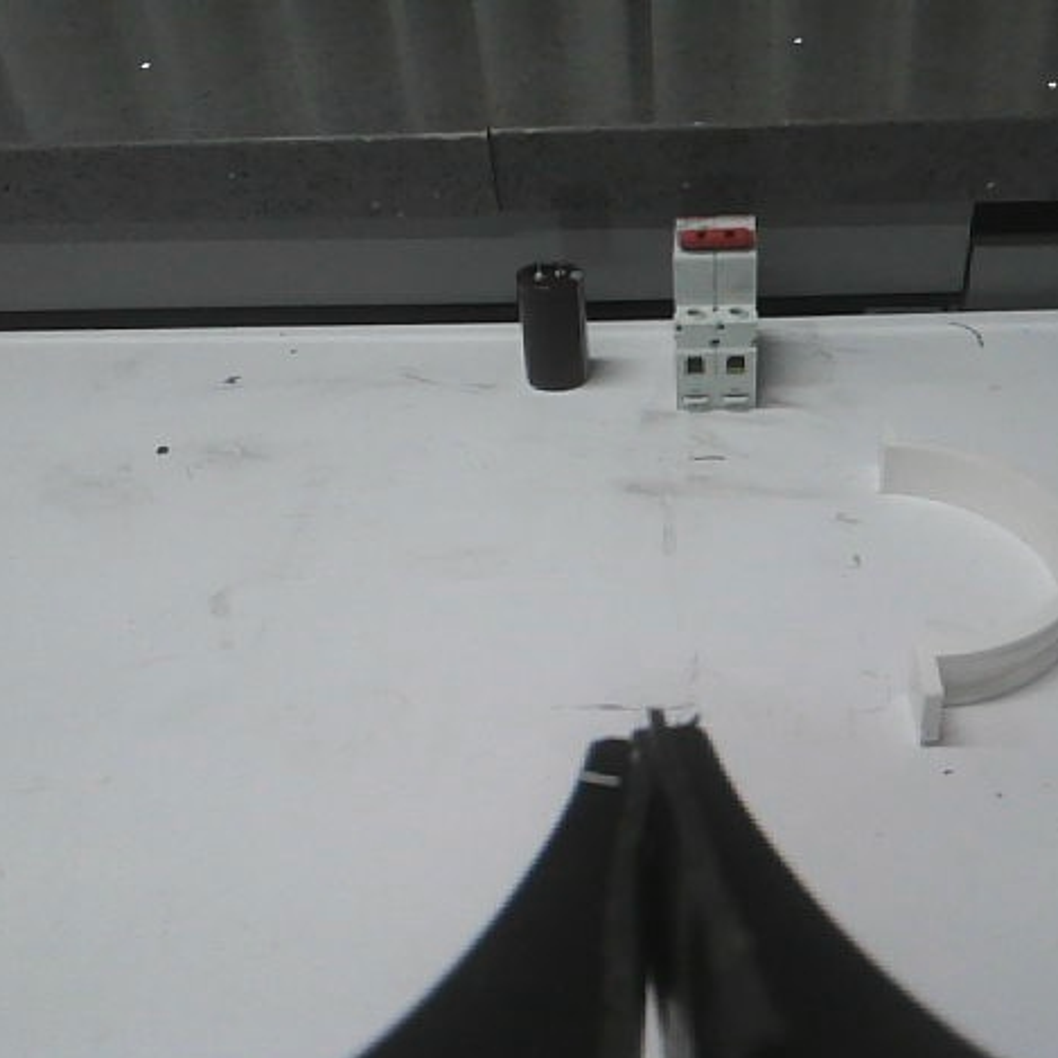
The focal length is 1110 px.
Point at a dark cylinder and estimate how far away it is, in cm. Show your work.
Location: (547, 287)
Edge pixels: (548, 265), (556, 389)
Apparent size = sqrt((556 - 548)^2 + (389 - 265)^2) = 124 px
Real size ≈ 5.5 cm
Depth = focal length * real size / apparent size = 1110 * 5.5 / 124 = 49.2 cm
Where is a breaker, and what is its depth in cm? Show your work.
Location: (713, 258)
Edge pixels: (715, 217), (715, 407)
Apparent size = 407 - 217 = 190 px
Real size ≈ 8.0 cm
Depth = focal length * real size / apparent size = 1110 * 8.0 / 190 = 46.7 cm
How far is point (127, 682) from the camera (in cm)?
36.0
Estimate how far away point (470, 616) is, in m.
0.380
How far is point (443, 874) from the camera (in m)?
0.292
